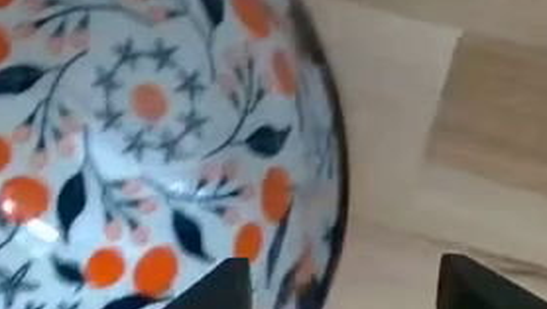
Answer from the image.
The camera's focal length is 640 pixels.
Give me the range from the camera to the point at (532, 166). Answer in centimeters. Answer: 15.2 cm.
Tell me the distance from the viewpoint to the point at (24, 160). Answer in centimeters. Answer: 16.9 cm.
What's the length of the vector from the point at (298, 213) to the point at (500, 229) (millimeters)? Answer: 62 mm.
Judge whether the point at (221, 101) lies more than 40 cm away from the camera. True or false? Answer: False.
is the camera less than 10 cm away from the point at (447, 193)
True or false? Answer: False.
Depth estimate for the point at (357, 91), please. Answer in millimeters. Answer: 161 mm.
